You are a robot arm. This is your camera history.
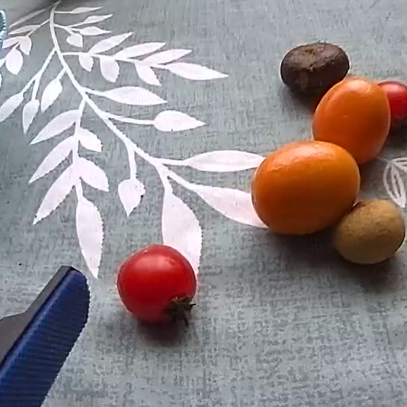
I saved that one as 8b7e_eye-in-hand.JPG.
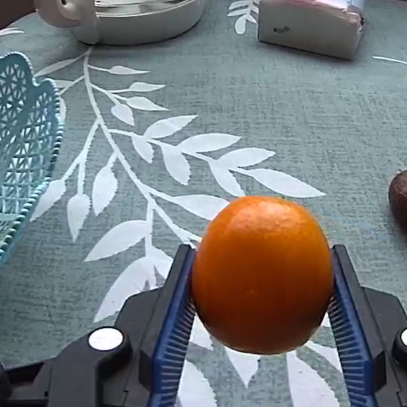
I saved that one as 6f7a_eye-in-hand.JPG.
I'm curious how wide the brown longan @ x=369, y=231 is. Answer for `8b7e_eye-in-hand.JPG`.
29 mm.
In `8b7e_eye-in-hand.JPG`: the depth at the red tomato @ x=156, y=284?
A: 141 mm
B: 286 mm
A
